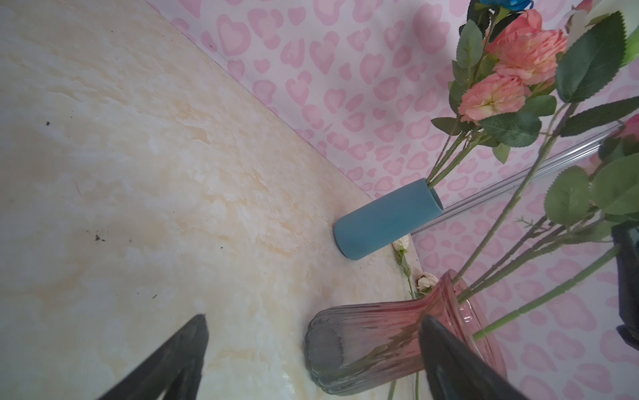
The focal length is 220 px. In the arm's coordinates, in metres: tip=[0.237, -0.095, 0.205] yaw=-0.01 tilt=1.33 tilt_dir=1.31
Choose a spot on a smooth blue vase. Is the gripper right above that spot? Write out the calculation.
Smooth blue vase: pixel (367, 229)
Where the gripper would land: (147, 381)
Offset right in the picture ≈ 0.277 m
Offset up in the picture ≈ 0.244 m
Picture right, in the arm's axes = (cos(yaw), sin(yaw)) = (cos(-0.01), sin(-0.01)) = (1.000, -0.010)
Picture up, in the arm's axes = (-sin(yaw), cos(yaw)) = (0.010, 1.000)
Move = offset right · picture right + offset up · picture up = 0.277 · (1.000, -0.010) + 0.244 · (0.010, 1.000) = (0.279, 0.241) m
Goal = tip + move = (0.237, -0.095) + (0.279, 0.241) = (0.516, 0.146) m
Length of the move = √(0.279² + 0.241²) = 0.369 m
Lined up (within 0.02 m)? 0.369 ≥ 0.02, so no
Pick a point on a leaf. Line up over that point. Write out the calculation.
Leaf: pixel (566, 203)
Where the gripper would land: (147, 381)
Offset right in the picture ≈ 0.213 m
Offset up in the picture ≈ 0.113 m
Picture right, in the arm's axes = (cos(yaw), sin(yaw)) = (cos(-0.01), sin(-0.01)) = (1.000, -0.010)
Picture up, in the arm's axes = (-sin(yaw), cos(yaw)) = (0.010, 1.000)
Move = offset right · picture right + offset up · picture up = 0.213 · (1.000, -0.010) + 0.113 · (0.010, 1.000) = (0.214, 0.111) m
Goal = tip + move = (0.237, -0.095) + (0.214, 0.111) = (0.451, 0.016) m
Length of the move = √(0.214² + 0.111²) = 0.241 m
Lined up already (within 0.02 m)? 0.241 ≥ 0.02, so no
